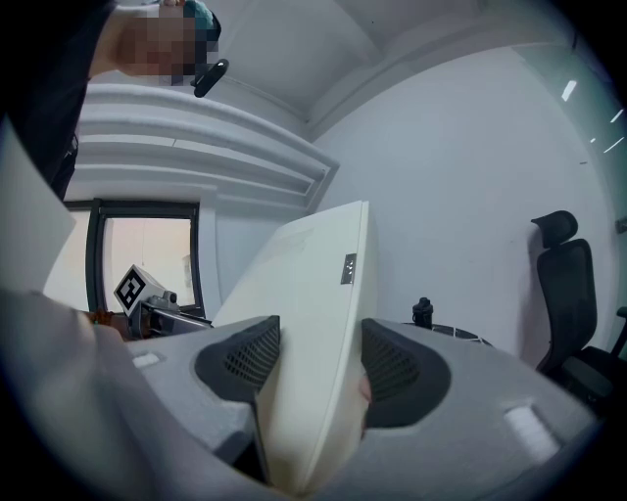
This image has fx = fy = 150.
I want to know how far the point at (x=319, y=113) is from the camera. Give it in mm.
Approx. 1710 millimetres
How far does the camera sit from the board seen at (x=314, y=323), in mm?
Approx. 100 millimetres
What's nearer the camera in this picture, the point at (x=192, y=267) or the point at (x=269, y=161)?
The point at (x=192, y=267)
